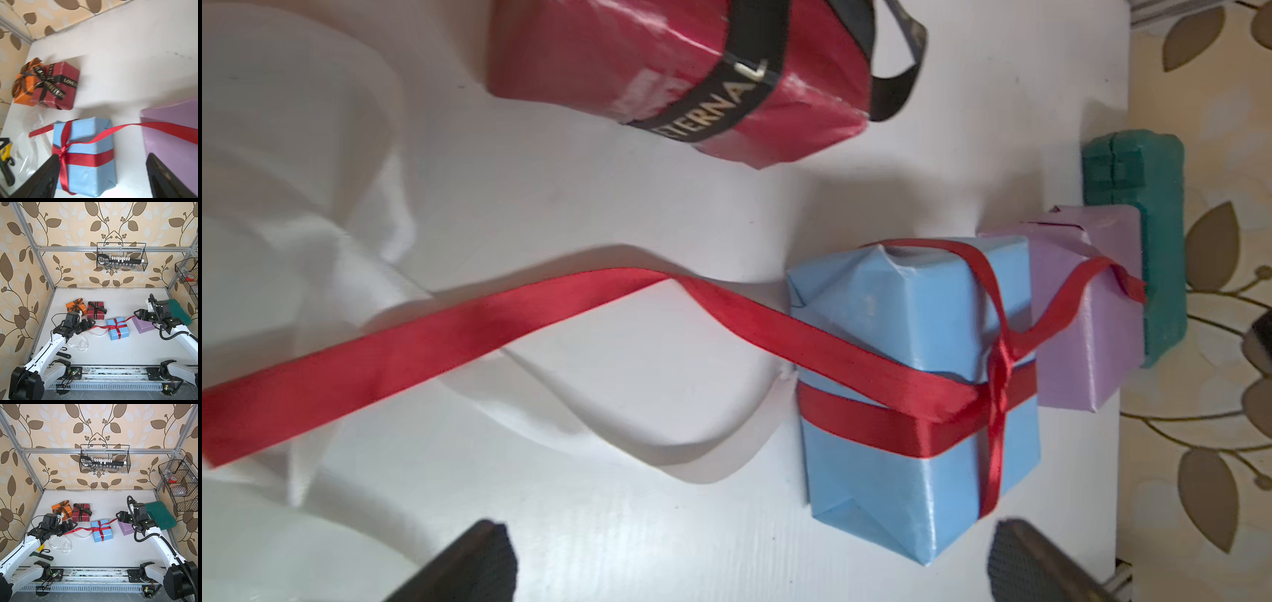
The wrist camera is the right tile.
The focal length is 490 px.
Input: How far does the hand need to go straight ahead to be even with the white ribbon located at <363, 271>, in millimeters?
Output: It's 81 millimeters.
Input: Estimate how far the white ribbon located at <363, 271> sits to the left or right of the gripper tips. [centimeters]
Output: Close to 12.8 centimeters left.
